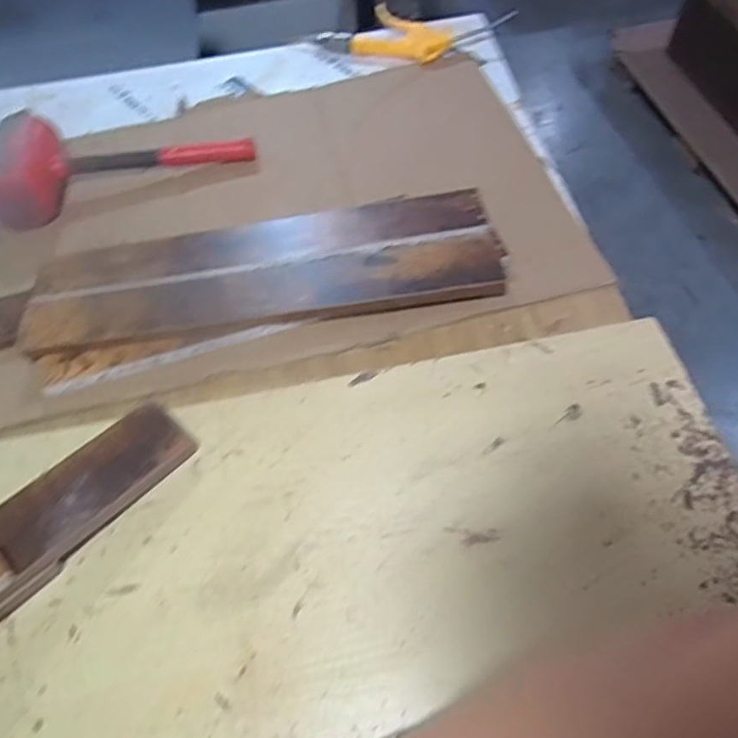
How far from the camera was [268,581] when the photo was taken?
0.496 meters

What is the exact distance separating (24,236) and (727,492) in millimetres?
753

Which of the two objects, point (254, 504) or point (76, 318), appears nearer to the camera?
point (254, 504)

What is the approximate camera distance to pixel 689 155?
1.984 metres

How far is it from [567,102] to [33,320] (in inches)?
87.05

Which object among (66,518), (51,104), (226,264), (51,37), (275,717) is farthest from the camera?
(51,37)

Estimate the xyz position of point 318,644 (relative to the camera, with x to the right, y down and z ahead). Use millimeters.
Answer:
(-37, 196, 470)

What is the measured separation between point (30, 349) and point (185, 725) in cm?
37.2

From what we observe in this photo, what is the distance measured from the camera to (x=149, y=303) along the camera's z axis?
24.18 inches

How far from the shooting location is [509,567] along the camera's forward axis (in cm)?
48.4

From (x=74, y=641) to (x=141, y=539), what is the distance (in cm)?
8.3

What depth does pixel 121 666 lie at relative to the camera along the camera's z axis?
0.471 meters

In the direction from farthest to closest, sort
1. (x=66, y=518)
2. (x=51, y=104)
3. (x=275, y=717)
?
(x=51, y=104) → (x=66, y=518) → (x=275, y=717)

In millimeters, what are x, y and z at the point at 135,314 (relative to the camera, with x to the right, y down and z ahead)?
(-225, -53, 613)

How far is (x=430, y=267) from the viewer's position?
0.617 meters

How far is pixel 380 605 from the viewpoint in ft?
1.575

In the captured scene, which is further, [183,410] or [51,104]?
[51,104]

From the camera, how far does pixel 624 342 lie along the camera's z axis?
57.7 cm

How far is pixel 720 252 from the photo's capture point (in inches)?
73.13

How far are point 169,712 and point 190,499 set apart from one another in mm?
154

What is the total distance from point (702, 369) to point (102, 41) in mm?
1615

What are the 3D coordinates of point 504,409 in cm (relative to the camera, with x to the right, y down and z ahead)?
(11.4, 3.4, 55.3)
